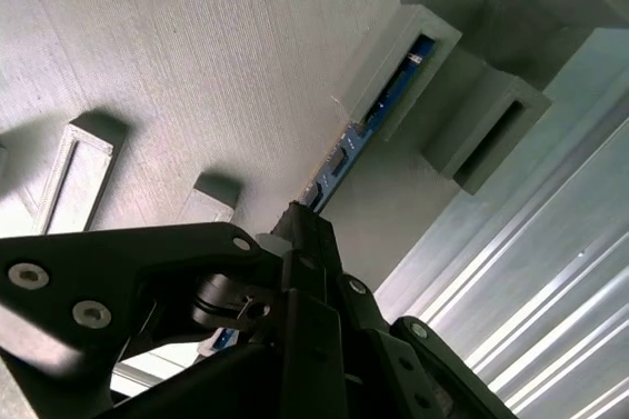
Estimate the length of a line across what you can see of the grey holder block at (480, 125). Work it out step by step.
Physical span ≈ 2.2 cm
Opposite edges: (459, 109), (512, 149)
Apparent span = √((512 - 459)² + (149 - 109)²) = 66 px
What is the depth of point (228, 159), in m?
0.165
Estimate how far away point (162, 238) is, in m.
0.102
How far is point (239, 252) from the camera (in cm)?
11.2
